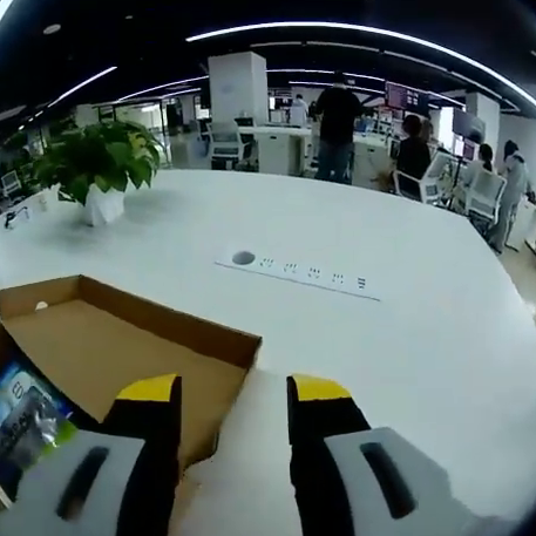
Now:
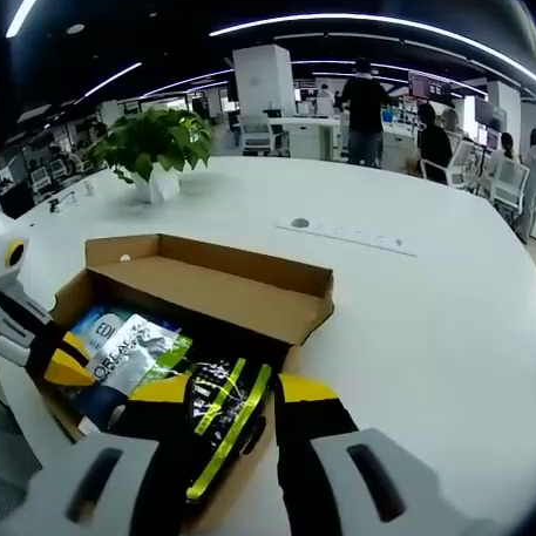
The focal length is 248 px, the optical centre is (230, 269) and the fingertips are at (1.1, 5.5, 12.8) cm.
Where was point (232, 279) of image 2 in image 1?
[152, 340]
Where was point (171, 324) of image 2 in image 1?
[64, 404]
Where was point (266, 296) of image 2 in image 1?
[187, 366]
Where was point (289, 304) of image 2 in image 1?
[209, 377]
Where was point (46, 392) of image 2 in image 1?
out of view
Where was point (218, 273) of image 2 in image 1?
[139, 331]
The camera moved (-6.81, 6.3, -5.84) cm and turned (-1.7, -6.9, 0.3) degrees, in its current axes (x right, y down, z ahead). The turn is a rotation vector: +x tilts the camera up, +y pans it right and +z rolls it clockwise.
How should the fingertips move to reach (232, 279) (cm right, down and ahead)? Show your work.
Match in image 1: (152, 340)
Lens distortion: too large to triangulate
Depth ≈ 34.3 cm
Right of the camera = (x - centre x) × depth / focal length = (232 - 230) × 34.3 / 248 = 0.3 cm
Down from the camera = (y - centre y) × depth / focal length = (279 - 269) × 34.3 / 248 = 1.4 cm
Offset = (right, down, depth) - fingertips = (0.3, 1.4, 34.3) - (1.1, 5.5, 12.8) = (-0.8, -4.1, 21.5) cm
Would the fingertips close on that exact spot? no
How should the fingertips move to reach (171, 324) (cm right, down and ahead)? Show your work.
Match in image 1: (64, 404)
Lens distortion: too large to triangulate
Depth ≈ 24.1 cm
Right of the camera ≈ -5.9 cm
Down from the camera ≈ 5.6 cm
Offset = (right, down, depth) - fingertips = (-5.9, 5.6, 24.1) - (1.1, 5.5, 12.8) = (-7.0, 0.1, 11.3) cm
Would the fingertips close on that exact spot? no
